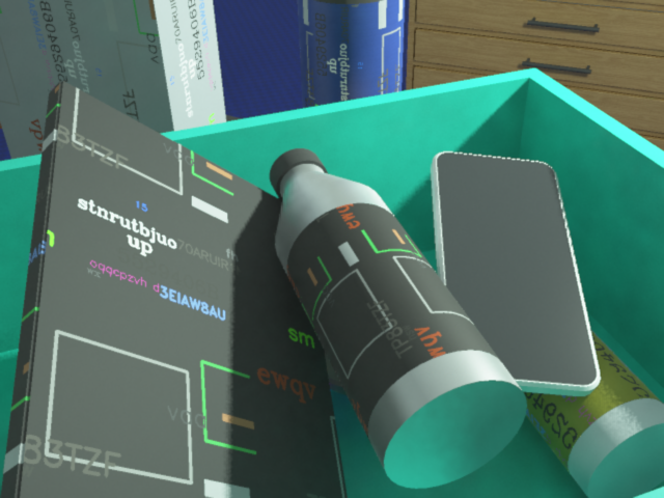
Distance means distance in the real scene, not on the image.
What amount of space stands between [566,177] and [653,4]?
1.458m

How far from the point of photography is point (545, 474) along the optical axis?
0.368m

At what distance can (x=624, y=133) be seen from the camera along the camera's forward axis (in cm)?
40.6

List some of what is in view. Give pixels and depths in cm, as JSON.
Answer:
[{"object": "phone", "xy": [515, 268], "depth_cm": 37.4}, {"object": "bottle", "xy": [391, 329], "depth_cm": 28.4}]

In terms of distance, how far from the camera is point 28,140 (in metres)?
0.550

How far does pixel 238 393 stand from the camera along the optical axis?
1.004ft

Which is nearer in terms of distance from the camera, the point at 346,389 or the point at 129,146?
the point at 346,389

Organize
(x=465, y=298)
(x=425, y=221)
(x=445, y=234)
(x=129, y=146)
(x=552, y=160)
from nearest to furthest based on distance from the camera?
(x=129, y=146), (x=465, y=298), (x=445, y=234), (x=552, y=160), (x=425, y=221)

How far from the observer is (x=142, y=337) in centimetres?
28.3

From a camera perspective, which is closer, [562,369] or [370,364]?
[370,364]

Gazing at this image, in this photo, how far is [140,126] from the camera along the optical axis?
350 mm

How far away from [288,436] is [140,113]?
26.5 cm

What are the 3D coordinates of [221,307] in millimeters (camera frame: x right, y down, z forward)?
(-48, 25, 326)

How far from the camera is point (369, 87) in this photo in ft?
1.760

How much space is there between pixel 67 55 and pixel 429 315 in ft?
1.076

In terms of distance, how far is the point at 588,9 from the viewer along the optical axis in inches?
68.53

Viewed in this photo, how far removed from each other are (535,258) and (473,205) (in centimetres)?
4.4

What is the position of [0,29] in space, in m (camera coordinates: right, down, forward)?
(-0.221, -0.146, 0.501)
